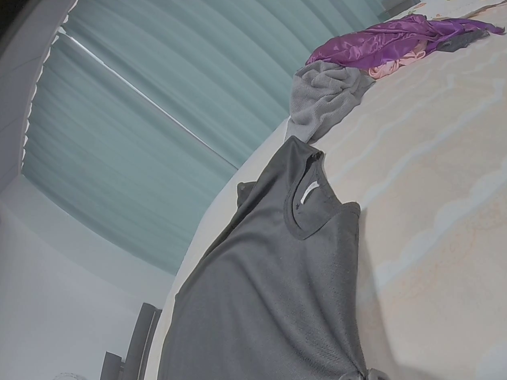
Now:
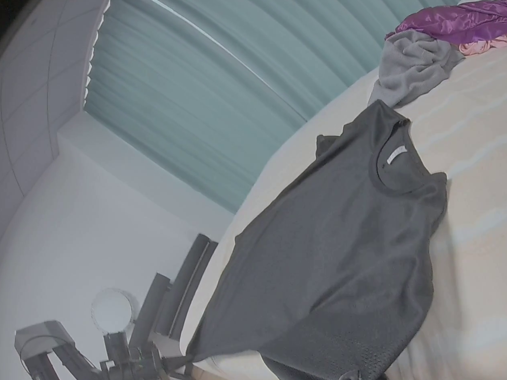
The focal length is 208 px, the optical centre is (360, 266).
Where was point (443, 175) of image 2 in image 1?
[354, 205]
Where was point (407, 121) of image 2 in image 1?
[321, 154]
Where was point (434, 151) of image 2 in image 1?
[347, 179]
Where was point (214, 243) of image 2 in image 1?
[159, 312]
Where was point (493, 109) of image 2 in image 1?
[404, 121]
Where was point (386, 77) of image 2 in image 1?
[297, 113]
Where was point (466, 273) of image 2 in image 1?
[399, 324]
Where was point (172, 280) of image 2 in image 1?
[123, 358]
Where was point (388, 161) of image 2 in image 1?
[301, 201]
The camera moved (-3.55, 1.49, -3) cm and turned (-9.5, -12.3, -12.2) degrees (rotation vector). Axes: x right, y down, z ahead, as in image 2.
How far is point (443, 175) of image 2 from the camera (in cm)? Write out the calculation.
Match in image 1: (354, 205)
Lens distortion: too large to triangulate
Estimated depth ≈ 18.8 cm
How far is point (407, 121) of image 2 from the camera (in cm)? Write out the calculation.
Match in image 1: (321, 154)
Lens distortion: too large to triangulate
Estimated depth ≈ 29.0 cm
